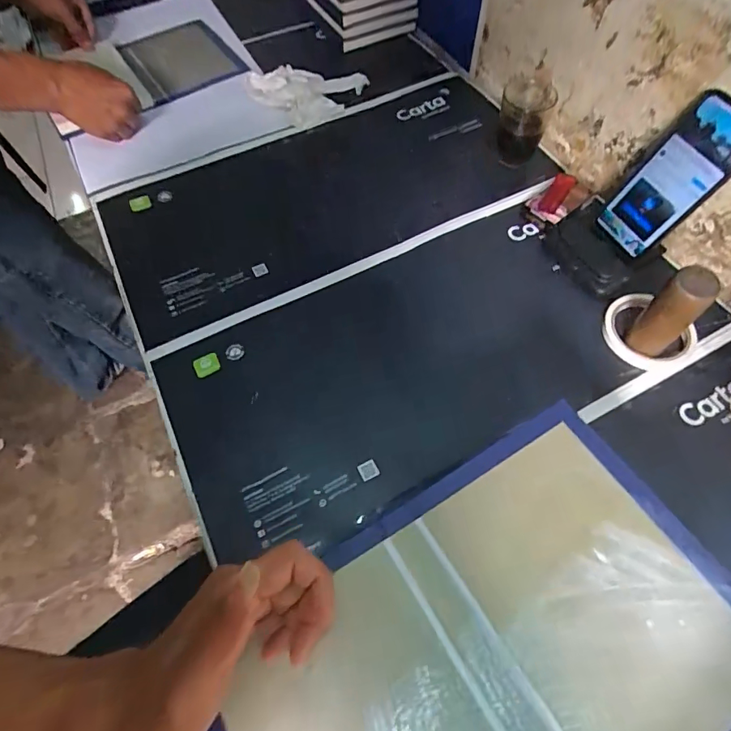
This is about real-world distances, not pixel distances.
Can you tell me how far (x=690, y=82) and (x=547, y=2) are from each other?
27.0cm

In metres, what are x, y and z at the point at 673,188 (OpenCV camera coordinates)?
(0.343, -0.197, 0.497)

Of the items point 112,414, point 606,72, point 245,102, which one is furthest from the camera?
point 112,414

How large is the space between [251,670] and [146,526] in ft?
3.534

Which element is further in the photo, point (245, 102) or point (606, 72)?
point (245, 102)

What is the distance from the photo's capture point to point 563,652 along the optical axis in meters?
0.278

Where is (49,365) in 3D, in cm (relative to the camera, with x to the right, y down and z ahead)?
(-92.1, -0.2, 134.6)

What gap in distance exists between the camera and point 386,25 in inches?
34.31

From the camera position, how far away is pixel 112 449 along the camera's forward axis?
1406 millimetres

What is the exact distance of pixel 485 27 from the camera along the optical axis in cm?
76.1

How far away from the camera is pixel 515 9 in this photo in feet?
2.171

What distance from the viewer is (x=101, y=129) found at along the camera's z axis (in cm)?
65.2

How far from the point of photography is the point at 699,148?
478 mm

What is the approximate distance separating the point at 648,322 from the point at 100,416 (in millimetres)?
1447

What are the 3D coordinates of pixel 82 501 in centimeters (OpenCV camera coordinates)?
(-76.8, 36.8, 125.9)

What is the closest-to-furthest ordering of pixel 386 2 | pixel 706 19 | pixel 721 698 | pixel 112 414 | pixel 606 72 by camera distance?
1. pixel 721 698
2. pixel 706 19
3. pixel 606 72
4. pixel 386 2
5. pixel 112 414

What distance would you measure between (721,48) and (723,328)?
0.287m

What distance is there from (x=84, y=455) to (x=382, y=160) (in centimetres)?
125.3

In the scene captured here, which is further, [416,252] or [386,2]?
[386,2]

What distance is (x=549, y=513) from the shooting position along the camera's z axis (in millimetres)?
310

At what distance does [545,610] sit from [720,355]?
37.8 centimetres

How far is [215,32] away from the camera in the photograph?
82.6cm

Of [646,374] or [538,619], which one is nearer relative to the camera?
[538,619]
